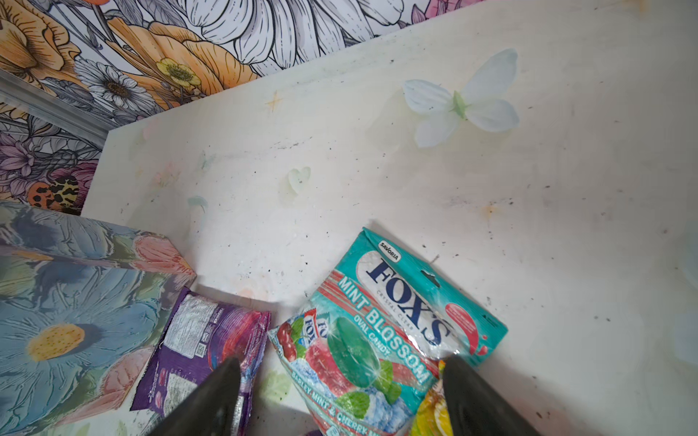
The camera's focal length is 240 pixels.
Is the separation between the purple packet at (204,351) and the tool tip below 300 mm?

yes

